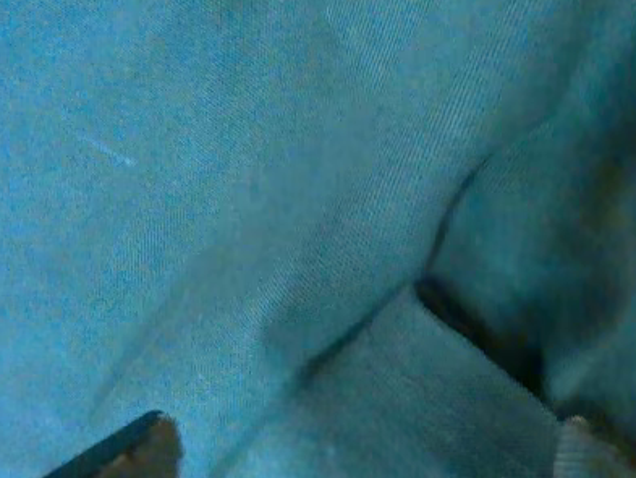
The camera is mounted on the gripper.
How far does the camera sit from the point at (381, 101) (cm)? Number only.
12.5
Looking from the camera, how much further away is the point at (81, 200) than the point at (628, 190) (cm)? Number only.
6.6
Does the camera see the point at (170, 295) from a shorter distance than the point at (436, 336)? Return a boolean.
False
